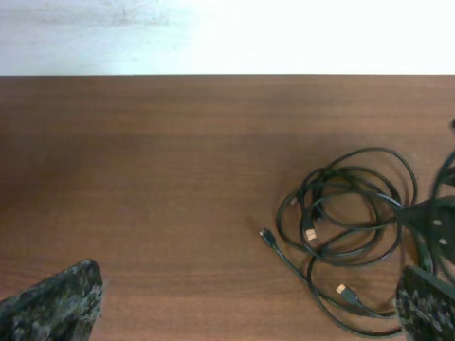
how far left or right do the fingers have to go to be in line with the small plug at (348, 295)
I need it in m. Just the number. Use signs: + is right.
0.127
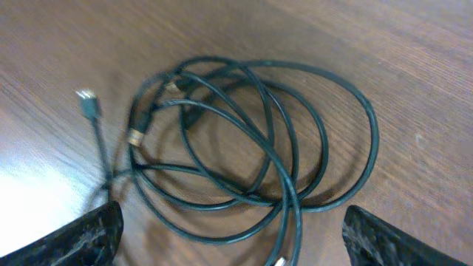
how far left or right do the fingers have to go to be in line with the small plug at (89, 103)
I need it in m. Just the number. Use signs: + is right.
-0.137
